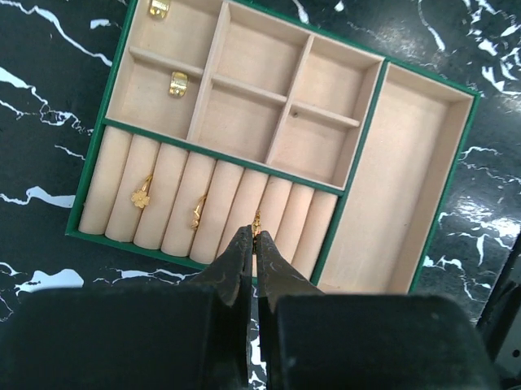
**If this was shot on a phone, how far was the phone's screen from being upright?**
Approx. 81 degrees

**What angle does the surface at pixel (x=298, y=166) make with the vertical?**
Approx. 89 degrees

